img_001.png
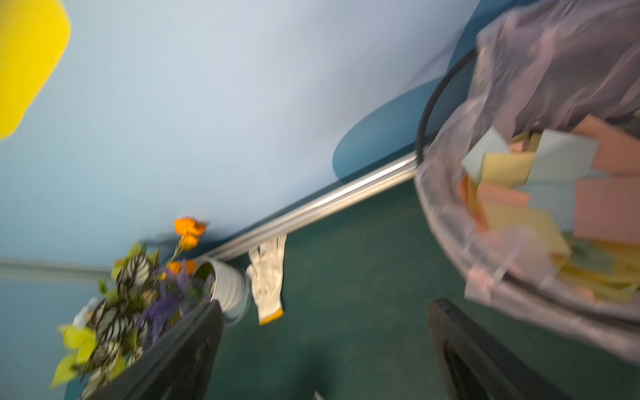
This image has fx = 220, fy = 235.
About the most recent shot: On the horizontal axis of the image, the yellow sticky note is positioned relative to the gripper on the right.
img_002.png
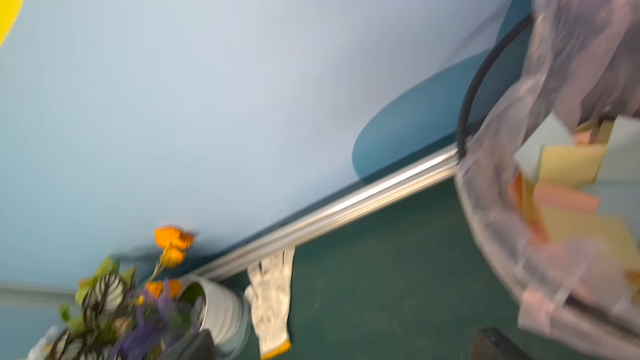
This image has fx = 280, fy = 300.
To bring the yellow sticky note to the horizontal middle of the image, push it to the left.
